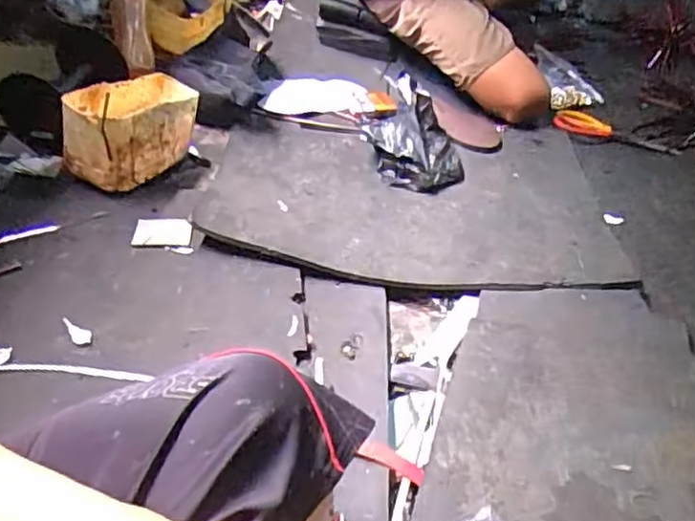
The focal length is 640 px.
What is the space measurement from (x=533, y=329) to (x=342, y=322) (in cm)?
22.0

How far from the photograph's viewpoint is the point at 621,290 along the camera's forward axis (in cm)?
79.5

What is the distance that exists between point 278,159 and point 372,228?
0.677 ft

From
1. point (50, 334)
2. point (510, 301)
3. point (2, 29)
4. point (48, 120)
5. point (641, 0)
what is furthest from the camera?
point (641, 0)

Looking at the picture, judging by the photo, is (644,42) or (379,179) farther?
(644,42)

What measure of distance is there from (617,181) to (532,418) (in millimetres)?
548

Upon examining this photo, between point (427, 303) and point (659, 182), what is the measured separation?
0.49m

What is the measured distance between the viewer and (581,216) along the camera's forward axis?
3.103 feet

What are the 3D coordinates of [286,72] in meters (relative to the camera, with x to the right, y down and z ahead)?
(-0.113, -0.348, 1.172)

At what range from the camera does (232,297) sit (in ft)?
2.51

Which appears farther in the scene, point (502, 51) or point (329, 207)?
point (502, 51)

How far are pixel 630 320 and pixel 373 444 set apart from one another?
33.5 centimetres

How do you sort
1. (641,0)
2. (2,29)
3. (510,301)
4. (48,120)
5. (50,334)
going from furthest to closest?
(641,0) → (2,29) → (48,120) → (510,301) → (50,334)

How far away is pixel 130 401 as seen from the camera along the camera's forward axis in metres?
0.43

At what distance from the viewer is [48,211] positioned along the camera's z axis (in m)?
0.83

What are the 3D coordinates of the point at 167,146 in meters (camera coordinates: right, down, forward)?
(-0.258, -0.164, 0.923)

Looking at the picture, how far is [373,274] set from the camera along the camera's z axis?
0.84 metres

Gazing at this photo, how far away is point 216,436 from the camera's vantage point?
0.41 meters

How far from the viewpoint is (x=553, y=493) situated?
0.60 m

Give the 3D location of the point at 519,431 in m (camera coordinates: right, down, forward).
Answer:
(0.171, 0.170, 0.646)

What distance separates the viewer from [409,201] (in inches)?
39.17

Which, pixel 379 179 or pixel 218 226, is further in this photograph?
pixel 379 179

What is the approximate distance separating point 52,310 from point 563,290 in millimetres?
595
